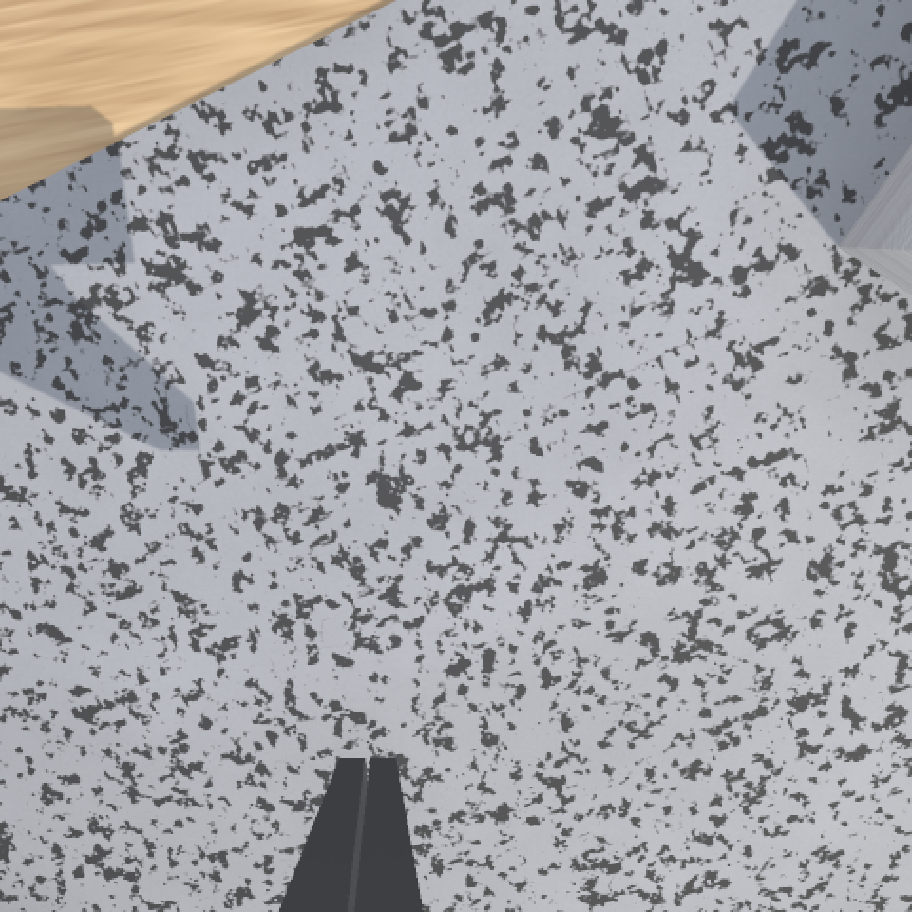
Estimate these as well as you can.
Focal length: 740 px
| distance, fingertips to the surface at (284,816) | 10.8 centimeters |
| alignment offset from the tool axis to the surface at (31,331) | Left: 7.9 centimeters / up: 5.5 centimeters |
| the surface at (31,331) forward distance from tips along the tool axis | 7.4 centimeters |
